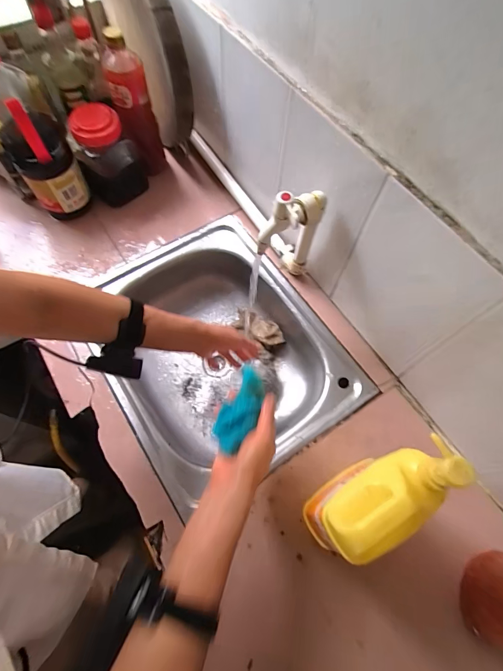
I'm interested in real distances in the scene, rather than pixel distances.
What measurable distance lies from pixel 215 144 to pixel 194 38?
257 millimetres

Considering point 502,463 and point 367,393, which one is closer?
point 502,463

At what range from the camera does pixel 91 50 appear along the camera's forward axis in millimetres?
691

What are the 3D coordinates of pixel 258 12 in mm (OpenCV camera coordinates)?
(13, -600, 642)

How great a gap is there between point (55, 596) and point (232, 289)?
623mm

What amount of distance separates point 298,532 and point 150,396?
391mm

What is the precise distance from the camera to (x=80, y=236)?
2.486ft

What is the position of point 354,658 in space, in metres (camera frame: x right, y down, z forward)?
(0.136, 0.430, 0.460)

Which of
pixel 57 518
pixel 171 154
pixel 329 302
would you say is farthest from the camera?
pixel 171 154

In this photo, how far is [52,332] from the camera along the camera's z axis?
0.40m

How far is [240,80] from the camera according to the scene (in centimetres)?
61.8

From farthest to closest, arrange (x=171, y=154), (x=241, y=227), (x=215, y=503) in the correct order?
(x=171, y=154) → (x=241, y=227) → (x=215, y=503)

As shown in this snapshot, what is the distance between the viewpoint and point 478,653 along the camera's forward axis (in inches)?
18.03

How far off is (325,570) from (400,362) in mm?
344

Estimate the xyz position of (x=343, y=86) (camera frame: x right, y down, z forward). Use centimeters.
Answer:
(11.7, -31.6, 43.9)

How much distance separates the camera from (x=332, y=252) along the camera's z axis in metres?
0.62

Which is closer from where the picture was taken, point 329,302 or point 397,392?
point 397,392

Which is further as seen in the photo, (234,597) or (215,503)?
(234,597)

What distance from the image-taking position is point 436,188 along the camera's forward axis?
1.309 feet

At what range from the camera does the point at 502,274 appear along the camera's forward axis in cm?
37.7

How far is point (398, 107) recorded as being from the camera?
39.0 centimetres

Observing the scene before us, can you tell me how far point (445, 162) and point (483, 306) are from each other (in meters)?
0.17

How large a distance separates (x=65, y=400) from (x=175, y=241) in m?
0.38
